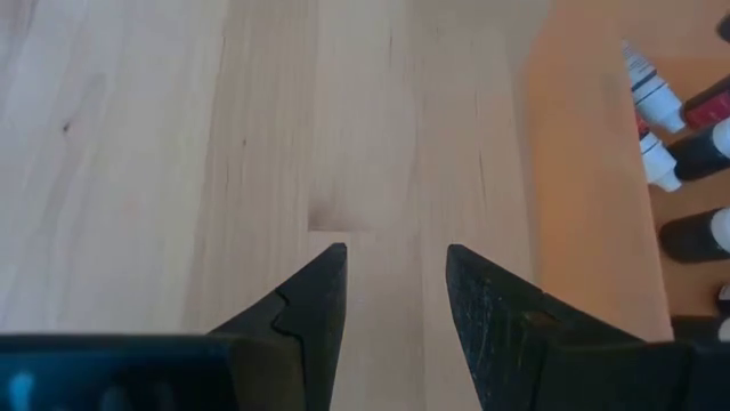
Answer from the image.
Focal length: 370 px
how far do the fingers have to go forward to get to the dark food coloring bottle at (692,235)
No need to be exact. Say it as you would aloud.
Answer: Three centimetres
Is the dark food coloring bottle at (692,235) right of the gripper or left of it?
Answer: Right
